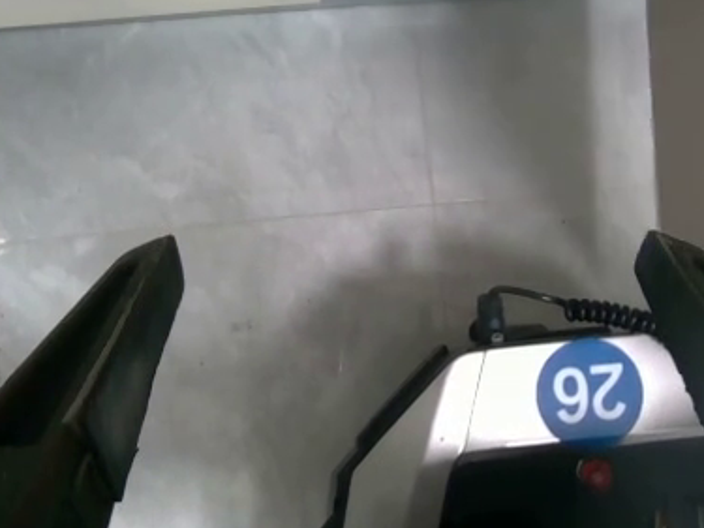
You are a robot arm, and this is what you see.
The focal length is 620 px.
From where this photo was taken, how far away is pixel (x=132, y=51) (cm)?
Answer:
The camera is 77.0 centimetres from pixel (x=132, y=51).
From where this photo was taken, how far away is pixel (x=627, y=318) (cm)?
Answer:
The camera is 53.4 centimetres from pixel (x=627, y=318).
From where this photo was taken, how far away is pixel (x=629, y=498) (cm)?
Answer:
The camera is 52.2 centimetres from pixel (x=629, y=498).
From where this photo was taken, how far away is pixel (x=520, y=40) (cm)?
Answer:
The camera is 78.9 centimetres from pixel (x=520, y=40).
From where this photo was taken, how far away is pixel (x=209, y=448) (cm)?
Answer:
The camera is 74.8 centimetres from pixel (x=209, y=448).
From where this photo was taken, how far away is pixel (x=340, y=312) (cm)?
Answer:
The camera is 76.3 centimetres from pixel (x=340, y=312).
